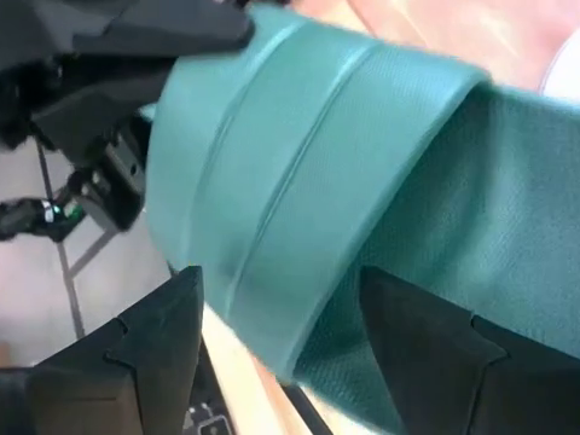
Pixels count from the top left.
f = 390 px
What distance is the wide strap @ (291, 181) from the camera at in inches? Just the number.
3.9
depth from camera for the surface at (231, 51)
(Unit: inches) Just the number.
4.2
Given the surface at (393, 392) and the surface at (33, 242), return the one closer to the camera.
surface at (393, 392)
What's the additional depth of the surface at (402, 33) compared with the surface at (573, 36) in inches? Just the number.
5.5
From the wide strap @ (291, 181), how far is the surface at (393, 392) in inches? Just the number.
2.2
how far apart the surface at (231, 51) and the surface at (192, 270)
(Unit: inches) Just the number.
2.3
